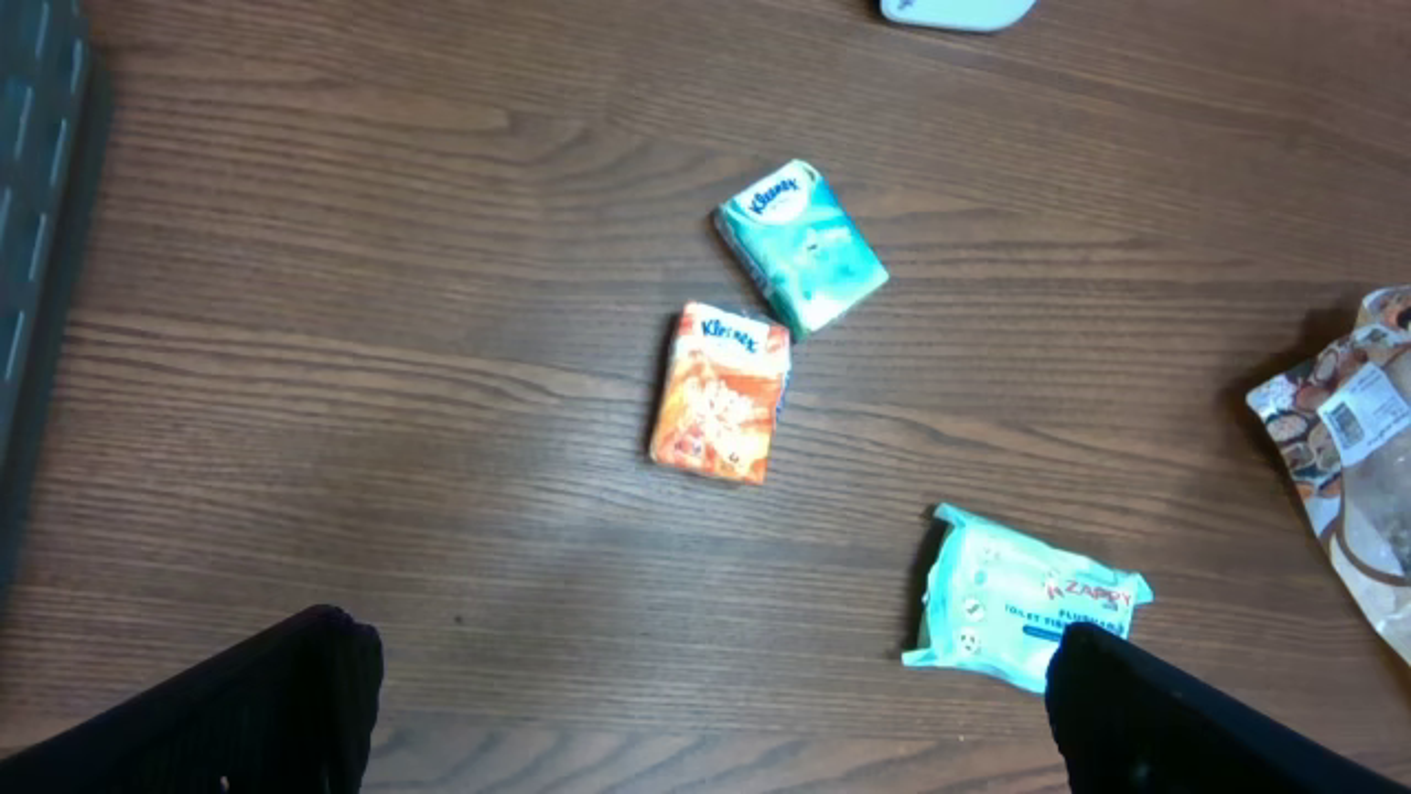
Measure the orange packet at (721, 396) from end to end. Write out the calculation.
Actual size ≈ 7.2 cm
Opposite edges: (704, 472), (740, 315)
Size in pixels = sqrt((740 - 704)^2 + (472 - 315)^2) = 161 px
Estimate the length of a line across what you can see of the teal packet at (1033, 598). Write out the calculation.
Actual size ≈ 6.8 cm
Opposite edges: (1014, 684), (1046, 544)
Size in pixels = sqrt((1046 - 1014)^2 + (684 - 544)^2) = 144 px
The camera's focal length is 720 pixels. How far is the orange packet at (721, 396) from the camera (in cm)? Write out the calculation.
Depth = focal length * actual size / size in pixels = 720 * 7.2 / 161 = 32.2 cm
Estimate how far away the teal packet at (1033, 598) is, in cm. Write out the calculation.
Depth = focal length * actual size / size in pixels = 720 * 6.8 / 144 = 34.0 cm
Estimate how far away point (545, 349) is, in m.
0.33
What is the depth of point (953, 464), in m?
0.37
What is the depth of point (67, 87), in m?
0.27
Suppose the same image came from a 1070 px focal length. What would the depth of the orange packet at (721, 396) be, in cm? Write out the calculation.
Depth = focal length * actual size / size in pixels = 1070 * 7.2 / 161 = 47.9 cm
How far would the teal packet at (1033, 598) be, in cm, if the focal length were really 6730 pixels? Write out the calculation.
Depth = focal length * actual size / size in pixels = 6730 * 6.8 / 144 = 317.8 cm
